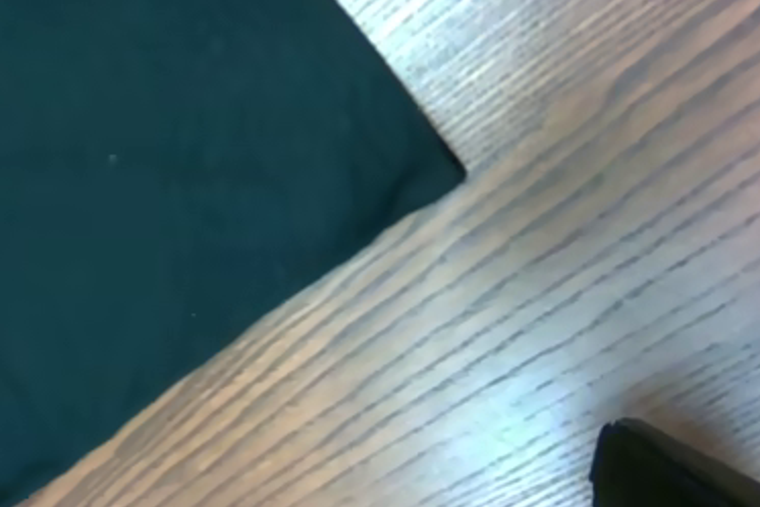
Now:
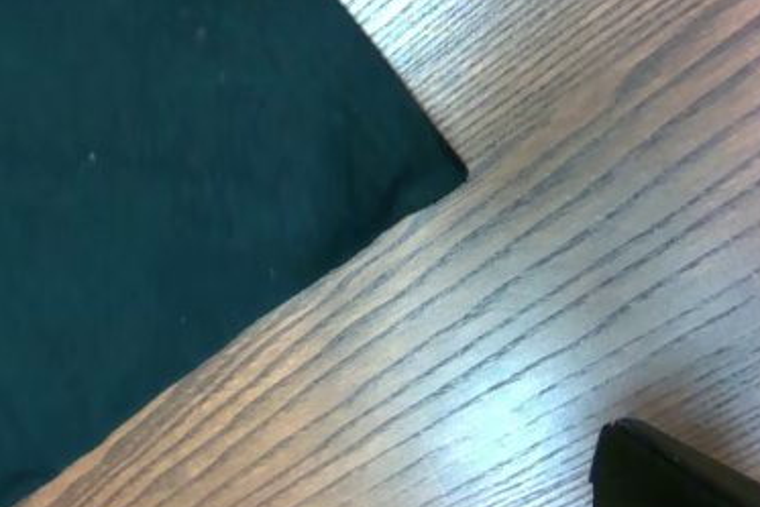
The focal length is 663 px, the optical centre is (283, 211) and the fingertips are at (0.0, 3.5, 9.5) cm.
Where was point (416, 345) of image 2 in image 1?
[417, 340]
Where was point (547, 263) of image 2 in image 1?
[542, 261]
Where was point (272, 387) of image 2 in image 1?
[278, 382]
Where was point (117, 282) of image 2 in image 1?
[131, 278]
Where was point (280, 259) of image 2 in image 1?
[287, 257]
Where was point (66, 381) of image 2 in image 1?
[81, 375]
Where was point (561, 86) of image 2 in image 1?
[553, 92]
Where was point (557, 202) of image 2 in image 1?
[551, 203]
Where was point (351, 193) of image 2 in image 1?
[355, 193]
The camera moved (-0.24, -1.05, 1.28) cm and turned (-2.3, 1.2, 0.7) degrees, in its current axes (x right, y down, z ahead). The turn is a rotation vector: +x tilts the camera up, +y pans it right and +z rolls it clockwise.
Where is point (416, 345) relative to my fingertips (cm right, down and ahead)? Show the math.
Match in image 1: (417, 340)
Lens distortion: small
Without the rotation = (417, 340) rotated by (2.3, -1.2, -0.7) degrees = (403, 311)
Disparity in y = 311 - 345 = -34 px
Pixels from centre = 311 - 211 = 100 px
Depth = (focal length * move down - pixels from centre * move ahead) / disparity = (663 * (-1.05) - 100 * 1.28) / (-34) = (-696.15 - 128) / (-34) = -824.15 / (-34) = 24.2 cm
Right of the camera = (x - centre x) * depth / focal length = (416 - 283) * 24.2 / 663 = 4.9 cm
Down from the camera = (y - centre y) * depth / focal length = (345 - 211) * 24.2 / 663 = 4.9 cm
Offset = (right, down, depth) - fingertips = (4.9, 4.9, 24.2) - (0.0, 3.5, 9.5) = (4.9, 1.4, 14.7) cm
Between the fingers? no
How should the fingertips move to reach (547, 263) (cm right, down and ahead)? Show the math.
Match in image 1: (542, 261)
Lens distortion: small
Without the rotation = (542, 261) rotated by (2.3, -1.2, -0.7) degrees = (526, 231)
Disparity in y = 231 - 263 = -32 px
Pixels from centre = 231 - 211 = 20 px
Depth = (focal length * move down - pixels from centre * move ahead) / disparity = (663 * (-1.05) - 20 * 1.28) / (-32) = (-696.15 - 25.6) / (-32) = -721.75 / (-32) = 22.6 cm
Right of the camera = (x - centre x) * depth / focal length = (547 - 283) * 22.6 / 663 = 9.0 cm
Down from the camera = (y - centre y) * depth / focal length = (263 - 211) * 22.6 / 663 = 1.8 cm
Offset = (right, down, depth) - fingertips = (9.0, 1.8, 22.6) - (0.0, 3.5, 9.5) = (9.0, -1.7, 13.1) cm
Between the fingers? no
